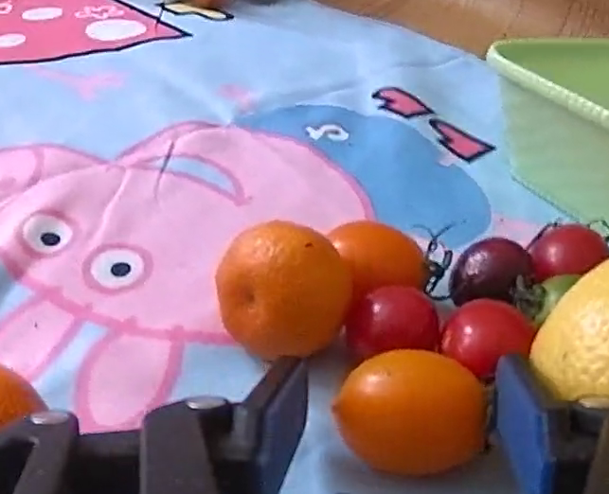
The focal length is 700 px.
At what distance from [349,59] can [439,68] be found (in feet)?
0.188

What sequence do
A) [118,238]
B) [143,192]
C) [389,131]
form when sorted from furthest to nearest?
[389,131] → [143,192] → [118,238]

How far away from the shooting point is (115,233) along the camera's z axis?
0.790 feet

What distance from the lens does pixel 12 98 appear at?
0.327 m

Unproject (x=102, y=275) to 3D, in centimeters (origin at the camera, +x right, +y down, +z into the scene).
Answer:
(-6.5, 1.0, 22.1)

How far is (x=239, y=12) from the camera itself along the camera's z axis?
0.484 metres

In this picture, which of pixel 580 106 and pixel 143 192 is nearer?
pixel 580 106

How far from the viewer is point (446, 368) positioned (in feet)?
0.526

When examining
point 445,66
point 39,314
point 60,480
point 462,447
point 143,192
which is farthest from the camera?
point 445,66

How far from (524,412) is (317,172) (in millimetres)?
194

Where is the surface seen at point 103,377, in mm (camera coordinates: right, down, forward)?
(-55, 35, 185)

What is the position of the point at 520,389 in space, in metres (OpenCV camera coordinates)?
(0.036, 0.024, 0.114)

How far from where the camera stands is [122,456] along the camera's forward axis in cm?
9.2

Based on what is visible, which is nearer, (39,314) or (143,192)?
(39,314)

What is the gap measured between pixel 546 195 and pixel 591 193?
1.08 inches

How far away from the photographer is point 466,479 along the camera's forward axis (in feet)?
0.539

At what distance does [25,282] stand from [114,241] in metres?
0.036

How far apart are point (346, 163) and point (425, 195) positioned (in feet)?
0.128

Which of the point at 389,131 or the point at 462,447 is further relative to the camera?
the point at 389,131

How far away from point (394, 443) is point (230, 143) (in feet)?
0.602

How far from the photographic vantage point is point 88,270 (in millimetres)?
222

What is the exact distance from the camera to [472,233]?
0.260m

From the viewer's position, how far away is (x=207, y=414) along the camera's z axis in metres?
0.103
